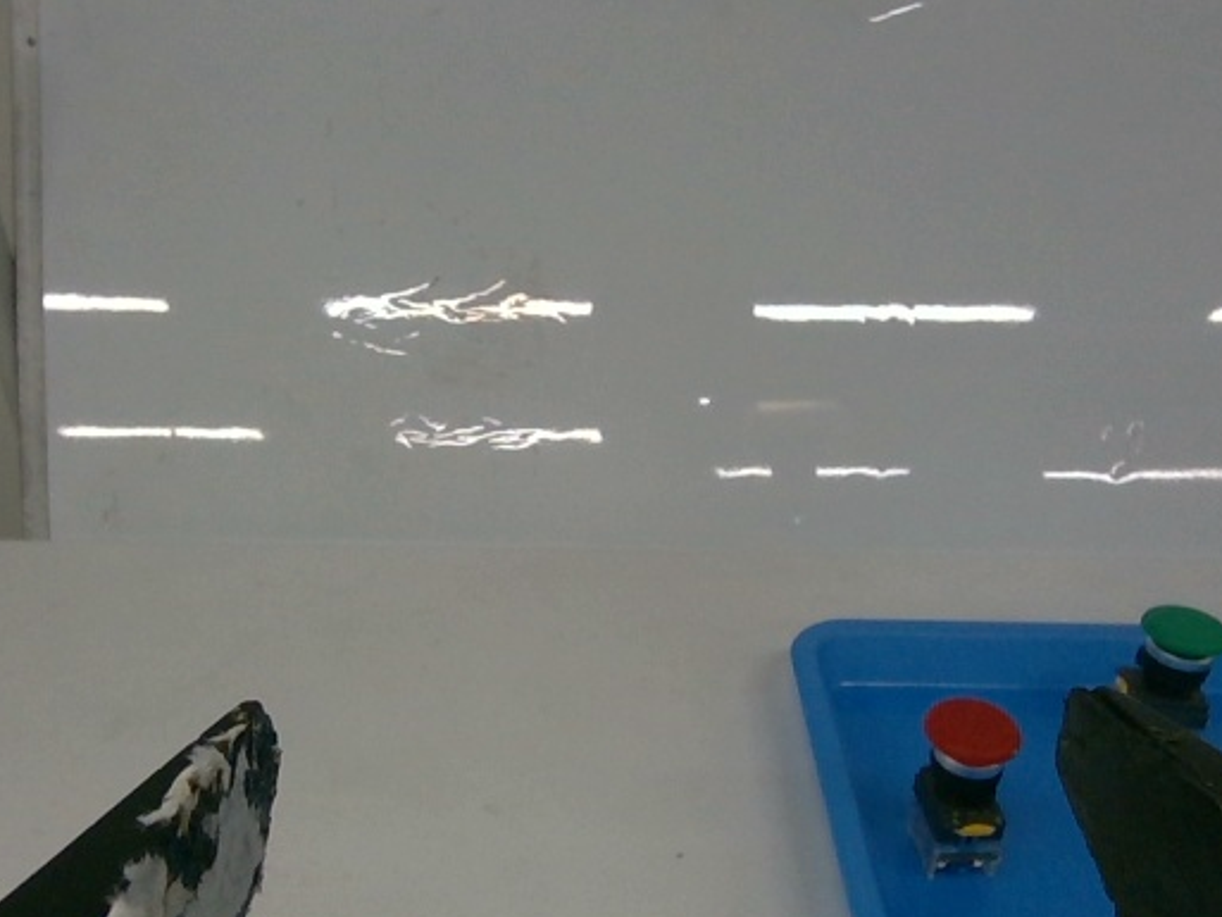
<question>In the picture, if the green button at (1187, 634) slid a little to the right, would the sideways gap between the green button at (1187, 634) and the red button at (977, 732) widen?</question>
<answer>yes</answer>
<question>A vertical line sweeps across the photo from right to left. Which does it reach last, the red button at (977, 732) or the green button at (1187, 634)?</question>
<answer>the red button</answer>
